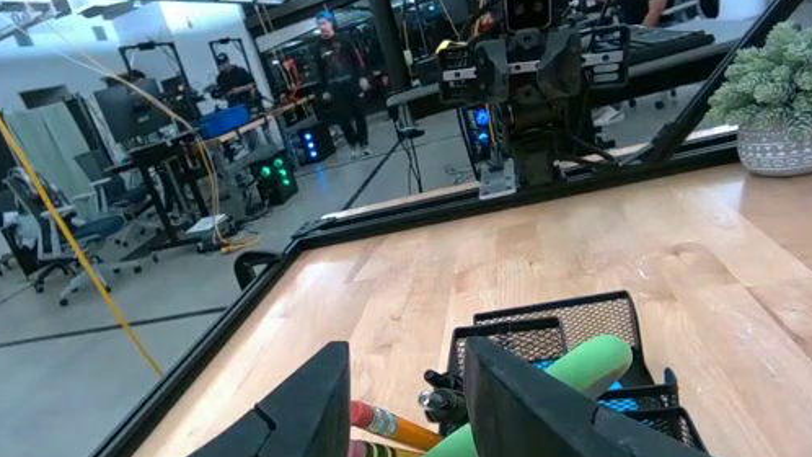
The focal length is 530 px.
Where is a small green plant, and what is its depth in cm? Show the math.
Location: (796, 87)
Endpoints: (789, 135), (794, 24)
Size in the image = √((794 - 789)² + (135 - 24)²) = 111 px
Physical size ≈ 11.5 cm
Distance = focal length · physical size / size in the image = 530 · 11.5 / 111 = 54.9 cm
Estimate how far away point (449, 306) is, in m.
0.517
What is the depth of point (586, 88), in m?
0.521
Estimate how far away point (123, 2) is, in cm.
504.5
